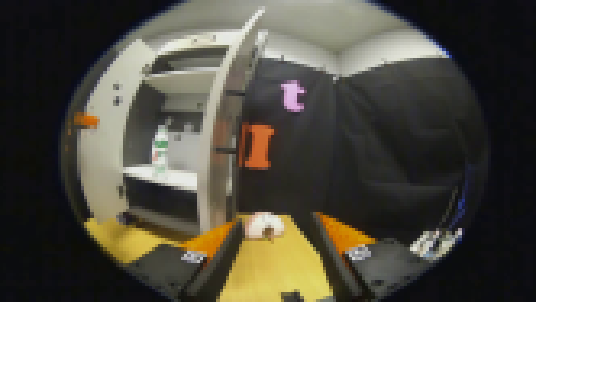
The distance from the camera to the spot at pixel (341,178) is 0.93 m.
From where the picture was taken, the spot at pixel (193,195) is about 0.72 m away.
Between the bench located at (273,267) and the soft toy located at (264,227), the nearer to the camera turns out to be the bench.
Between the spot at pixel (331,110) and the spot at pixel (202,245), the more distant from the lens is the spot at pixel (331,110).
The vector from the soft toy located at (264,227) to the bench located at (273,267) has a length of 0.24 m.
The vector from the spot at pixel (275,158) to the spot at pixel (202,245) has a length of 0.86 m.
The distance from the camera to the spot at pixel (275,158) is 0.94 m.
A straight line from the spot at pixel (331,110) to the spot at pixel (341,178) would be 0.61 m long.
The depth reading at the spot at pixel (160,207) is 0.52 m.
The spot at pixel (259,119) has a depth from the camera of 0.93 m.
